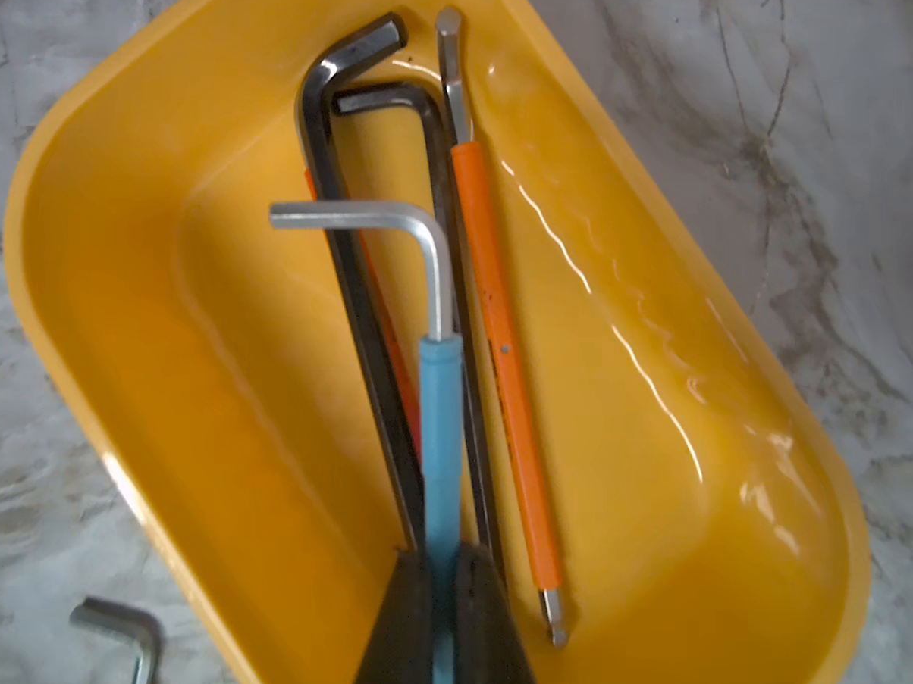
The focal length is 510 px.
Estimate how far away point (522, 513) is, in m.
0.188
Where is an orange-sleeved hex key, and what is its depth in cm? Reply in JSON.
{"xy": [469, 160], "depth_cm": 18.8}
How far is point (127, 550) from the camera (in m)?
0.207
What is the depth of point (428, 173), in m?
0.195
